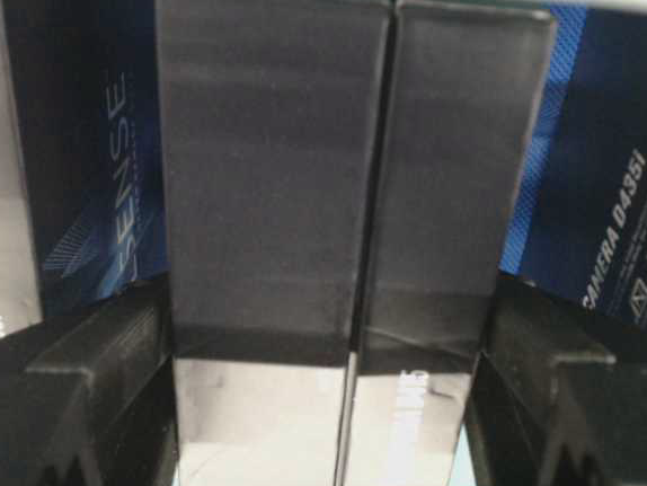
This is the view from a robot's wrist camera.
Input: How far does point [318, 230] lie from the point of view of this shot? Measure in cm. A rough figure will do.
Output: 11
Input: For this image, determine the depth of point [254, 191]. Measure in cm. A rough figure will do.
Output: 11
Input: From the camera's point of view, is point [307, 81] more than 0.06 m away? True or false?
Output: True.
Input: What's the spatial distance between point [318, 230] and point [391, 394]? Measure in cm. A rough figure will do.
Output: 4
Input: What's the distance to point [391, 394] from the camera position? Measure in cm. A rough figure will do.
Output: 13
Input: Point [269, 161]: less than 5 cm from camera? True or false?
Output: False.
